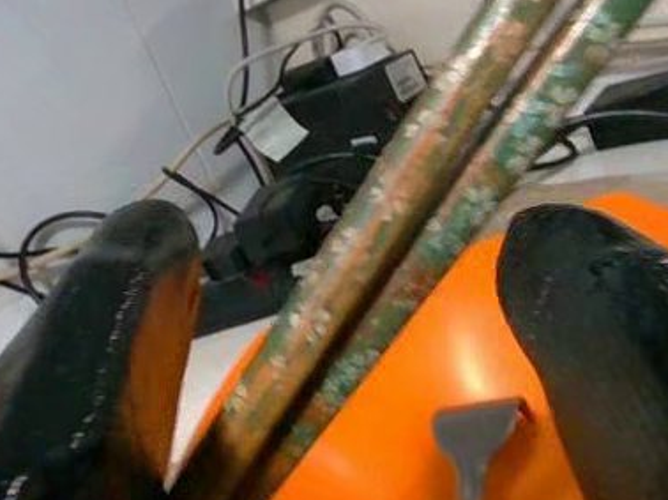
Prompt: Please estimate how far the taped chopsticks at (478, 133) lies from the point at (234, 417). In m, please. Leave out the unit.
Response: 0.042

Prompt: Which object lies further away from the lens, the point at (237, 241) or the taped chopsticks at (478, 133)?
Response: point at (237, 241)

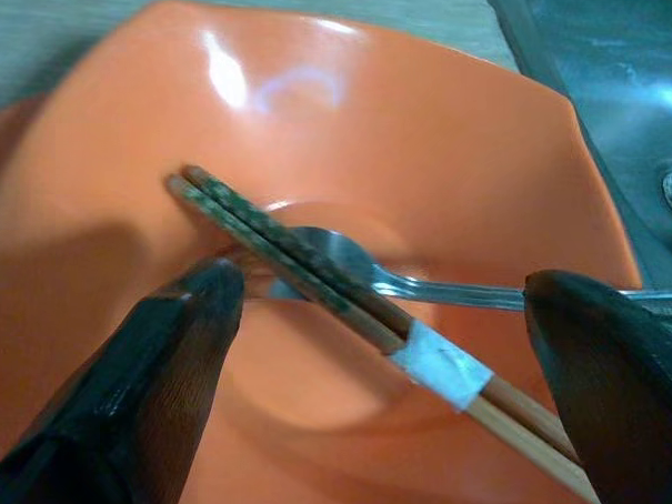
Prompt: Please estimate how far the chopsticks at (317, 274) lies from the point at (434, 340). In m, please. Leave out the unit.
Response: 0.041

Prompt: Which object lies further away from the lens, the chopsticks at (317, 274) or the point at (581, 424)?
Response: chopsticks at (317, 274)

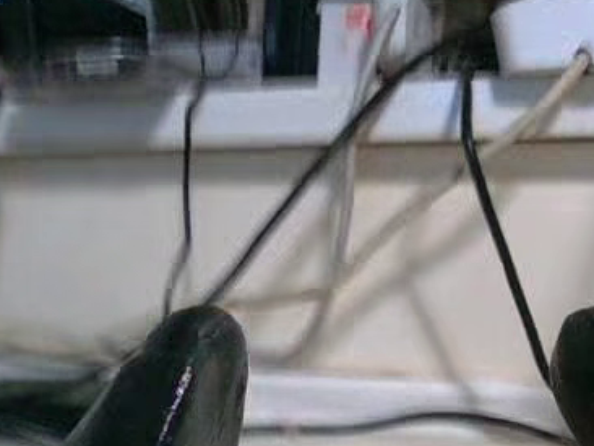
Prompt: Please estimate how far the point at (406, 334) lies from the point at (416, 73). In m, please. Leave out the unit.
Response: 0.175

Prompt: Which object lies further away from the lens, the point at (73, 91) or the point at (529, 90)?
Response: point at (73, 91)

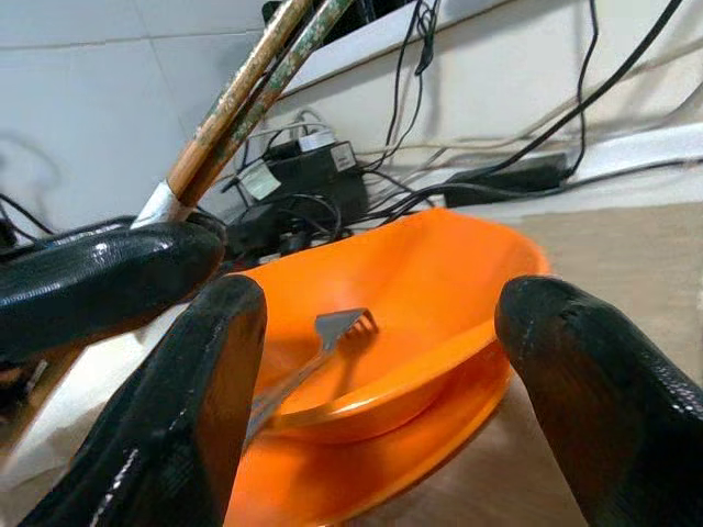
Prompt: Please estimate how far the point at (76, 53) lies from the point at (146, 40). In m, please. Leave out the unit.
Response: 0.104

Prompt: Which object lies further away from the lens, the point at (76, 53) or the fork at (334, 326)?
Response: point at (76, 53)

